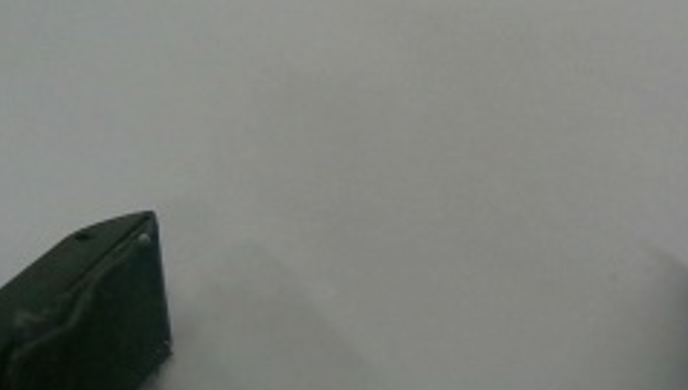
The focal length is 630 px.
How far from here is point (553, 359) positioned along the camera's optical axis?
0.106 meters

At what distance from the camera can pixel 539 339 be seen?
0.108 m

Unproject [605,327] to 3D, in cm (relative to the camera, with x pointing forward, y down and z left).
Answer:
(10.7, 2.4, -4.6)

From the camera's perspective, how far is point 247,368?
0.110 m

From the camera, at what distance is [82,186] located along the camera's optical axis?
0.413ft

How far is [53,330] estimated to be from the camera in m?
0.064

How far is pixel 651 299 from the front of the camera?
10.9 centimetres

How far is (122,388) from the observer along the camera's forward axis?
76 mm

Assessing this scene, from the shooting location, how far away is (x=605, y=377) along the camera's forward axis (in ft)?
0.344

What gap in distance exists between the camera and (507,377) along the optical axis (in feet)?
0.347
